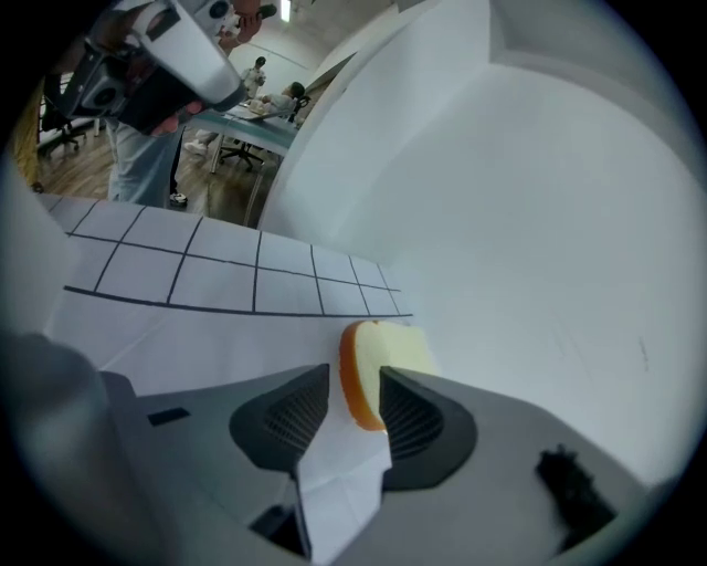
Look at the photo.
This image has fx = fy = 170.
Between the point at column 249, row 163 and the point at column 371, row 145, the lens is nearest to the point at column 371, row 145.
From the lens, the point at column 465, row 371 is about 21 centimetres away.
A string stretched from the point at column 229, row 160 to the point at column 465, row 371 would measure 229 centimetres.
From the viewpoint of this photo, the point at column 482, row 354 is 19 centimetres away.
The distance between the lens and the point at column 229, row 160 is 127 centimetres.
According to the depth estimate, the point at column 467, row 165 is 23 centimetres from the camera.
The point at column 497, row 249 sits 20 centimetres from the camera.
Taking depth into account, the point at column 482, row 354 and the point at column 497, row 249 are 15 centimetres apart.
